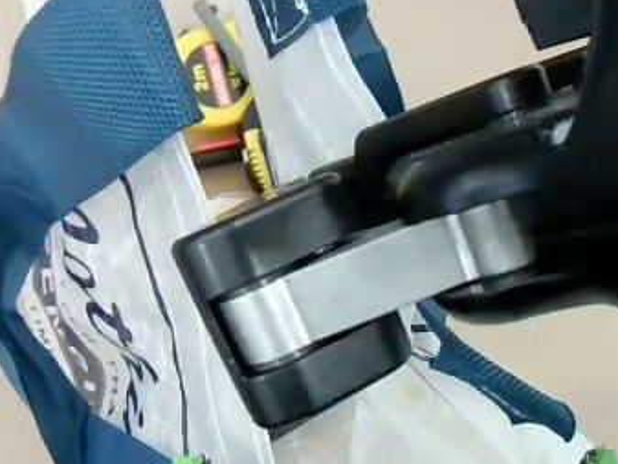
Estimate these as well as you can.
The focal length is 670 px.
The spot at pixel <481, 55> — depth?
46.3cm.
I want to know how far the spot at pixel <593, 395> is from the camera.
48.9cm.
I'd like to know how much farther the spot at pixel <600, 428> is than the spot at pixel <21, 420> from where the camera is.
12.5cm.
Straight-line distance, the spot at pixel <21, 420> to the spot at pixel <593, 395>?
42.3cm.
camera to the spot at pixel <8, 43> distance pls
36.9cm.
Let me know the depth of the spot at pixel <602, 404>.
49.2cm.
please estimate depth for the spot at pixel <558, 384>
47.8cm.
